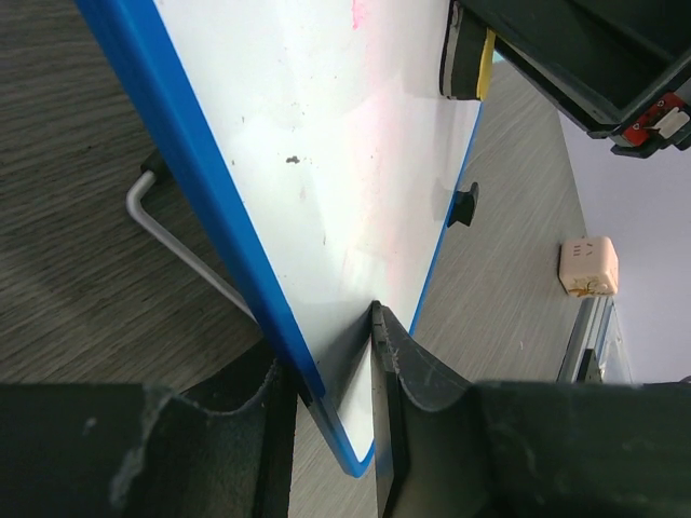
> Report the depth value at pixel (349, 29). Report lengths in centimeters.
10.0 centimeters.
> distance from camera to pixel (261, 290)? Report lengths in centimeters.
8.2 centimeters.
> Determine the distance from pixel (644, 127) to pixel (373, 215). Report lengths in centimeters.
10.6 centimeters.
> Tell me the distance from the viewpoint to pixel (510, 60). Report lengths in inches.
7.8 inches.
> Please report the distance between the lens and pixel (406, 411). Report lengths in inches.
2.6 inches.
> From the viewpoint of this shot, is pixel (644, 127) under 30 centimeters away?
Yes.
